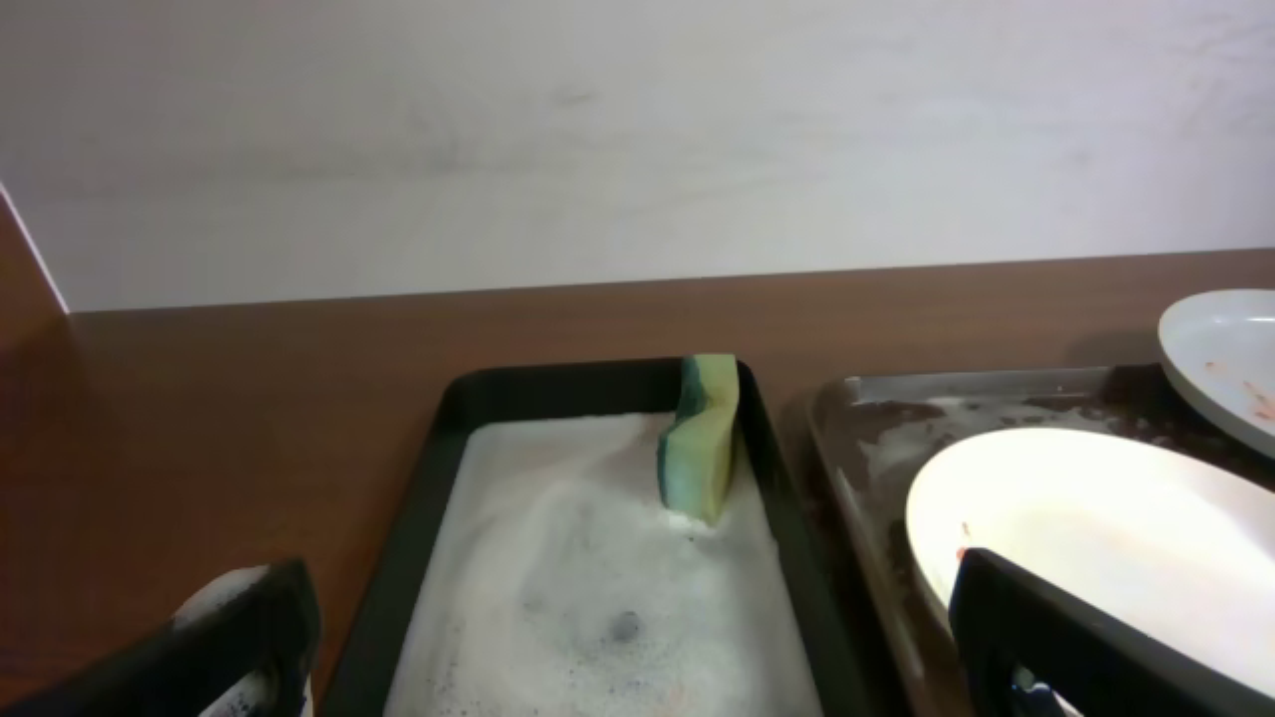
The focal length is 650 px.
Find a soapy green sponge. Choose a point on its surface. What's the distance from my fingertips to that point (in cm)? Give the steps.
Where the fingertips would meet: pixel (632, 588), depth ≈ 9.5 cm
Soapy green sponge: pixel (698, 439), depth ≈ 32.7 cm
Forward = object depth - fingertip depth = 32.7 - 9.5 = 23.2 cm
Right of the fingertips ≈ 3.1 cm
Down from the fingertips ≈ 0.6 cm
Straight-line distance = √(forward² + right² + down²) = √(23.2² + 3.1² + 0.6²) = 23.4 cm
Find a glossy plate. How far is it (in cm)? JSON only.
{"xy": [1118, 516], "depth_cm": 33.2}
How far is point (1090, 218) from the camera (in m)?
0.608
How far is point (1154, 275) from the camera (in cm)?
58.0
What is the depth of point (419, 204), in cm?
58.9
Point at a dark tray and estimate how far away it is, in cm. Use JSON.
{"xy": [873, 411], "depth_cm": 42.2}
